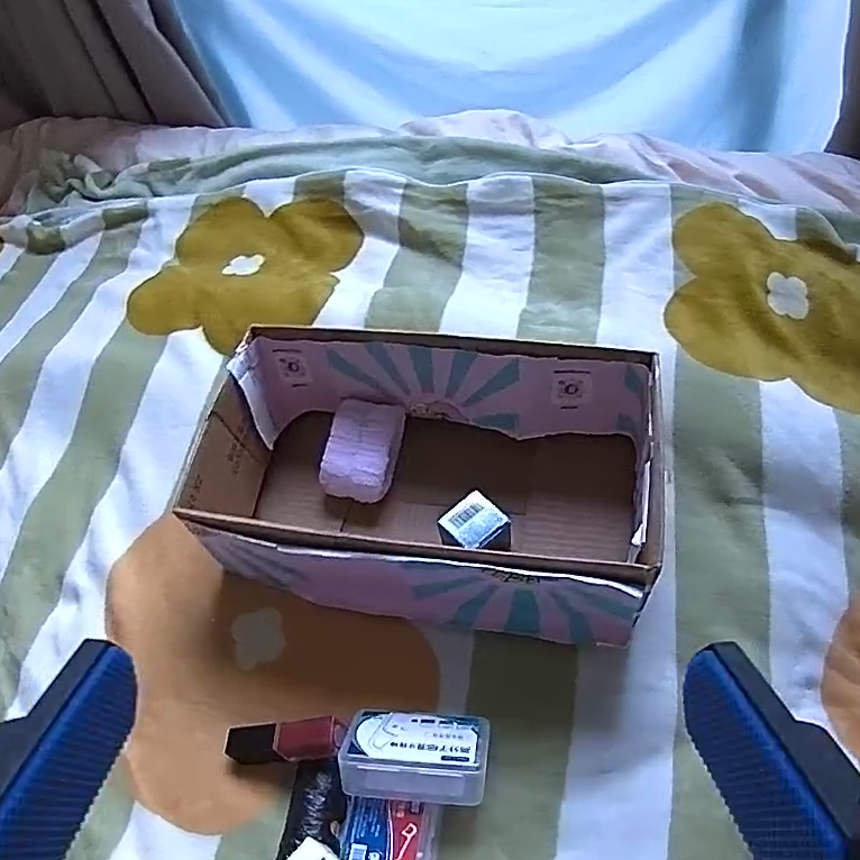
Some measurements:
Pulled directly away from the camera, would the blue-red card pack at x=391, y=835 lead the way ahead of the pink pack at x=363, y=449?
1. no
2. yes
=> 1
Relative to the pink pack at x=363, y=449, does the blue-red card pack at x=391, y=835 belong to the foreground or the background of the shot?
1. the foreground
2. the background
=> 1
